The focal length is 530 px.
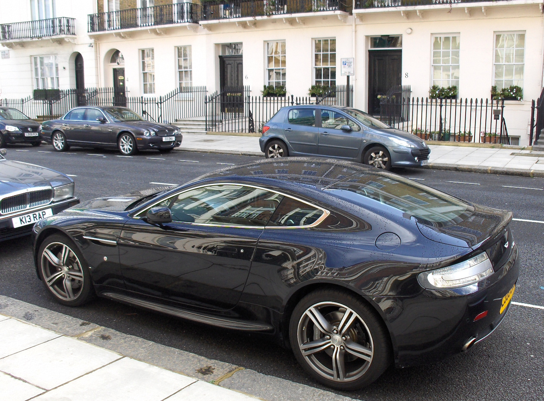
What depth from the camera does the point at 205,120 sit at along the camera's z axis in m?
23.4

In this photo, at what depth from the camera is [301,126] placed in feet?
46.2

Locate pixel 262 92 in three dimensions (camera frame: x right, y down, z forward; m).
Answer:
(-0.40, -4.76, 23.31)

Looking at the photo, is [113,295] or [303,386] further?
[113,295]

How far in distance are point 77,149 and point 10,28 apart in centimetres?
1628

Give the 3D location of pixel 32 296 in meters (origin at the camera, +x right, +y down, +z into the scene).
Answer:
(-2.39, 0.95, 5.29)

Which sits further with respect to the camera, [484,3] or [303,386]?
[484,3]

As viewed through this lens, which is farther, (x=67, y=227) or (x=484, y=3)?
(x=484, y=3)

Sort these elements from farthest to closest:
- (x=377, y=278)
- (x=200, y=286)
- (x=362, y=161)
(x=362, y=161) > (x=200, y=286) > (x=377, y=278)

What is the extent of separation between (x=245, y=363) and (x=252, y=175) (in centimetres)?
146

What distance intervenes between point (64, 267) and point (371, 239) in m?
2.99

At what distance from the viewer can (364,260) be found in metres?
3.47

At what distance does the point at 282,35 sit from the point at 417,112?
708cm

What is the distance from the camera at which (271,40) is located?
2316cm

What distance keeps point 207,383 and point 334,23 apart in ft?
65.8

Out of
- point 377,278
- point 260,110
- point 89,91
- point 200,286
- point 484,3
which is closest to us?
point 377,278

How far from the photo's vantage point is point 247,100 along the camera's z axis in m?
23.0

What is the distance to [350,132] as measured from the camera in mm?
13359

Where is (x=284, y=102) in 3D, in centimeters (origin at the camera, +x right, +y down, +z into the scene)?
(52, -420, 2278)

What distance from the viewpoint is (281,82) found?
2339 cm

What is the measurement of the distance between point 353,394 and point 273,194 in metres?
1.52

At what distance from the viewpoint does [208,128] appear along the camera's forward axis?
77.0 feet

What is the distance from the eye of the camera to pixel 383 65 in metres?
21.3
